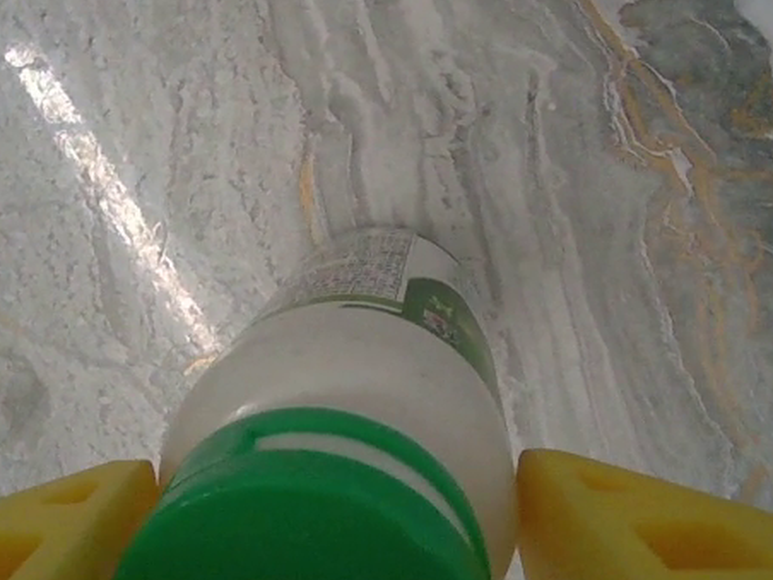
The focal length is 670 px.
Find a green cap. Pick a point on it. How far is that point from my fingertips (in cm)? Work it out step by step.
Where the fingertips would meet: pixel (336, 486), depth ≈ 9.3 cm
Green cap: pixel (276, 539), depth ≈ 6.3 cm
Ahead = object depth - fingertip depth = 6.3 - 9.3 = -3.0 cm
Right of the fingertips ≈ -0.6 cm
Down from the fingertips ≈ -0.6 cm
Distance = √(ahead² + right² + down²) = √((-3.0)² + (-0.6)² + (-0.6)²) = 3.1 cm
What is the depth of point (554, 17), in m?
0.150
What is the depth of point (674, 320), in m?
0.158
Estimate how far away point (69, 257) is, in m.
0.178
